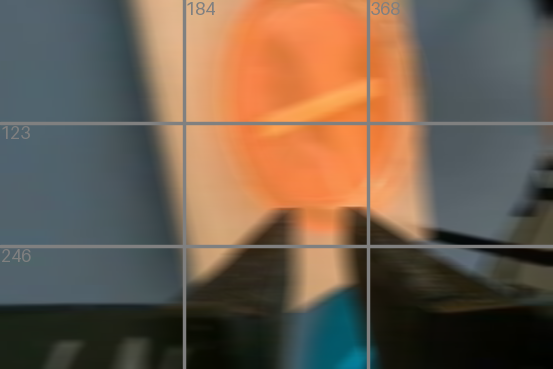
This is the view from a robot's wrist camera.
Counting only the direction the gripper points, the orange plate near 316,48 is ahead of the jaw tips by 14.7 centimetres.
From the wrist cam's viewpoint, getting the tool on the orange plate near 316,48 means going up.
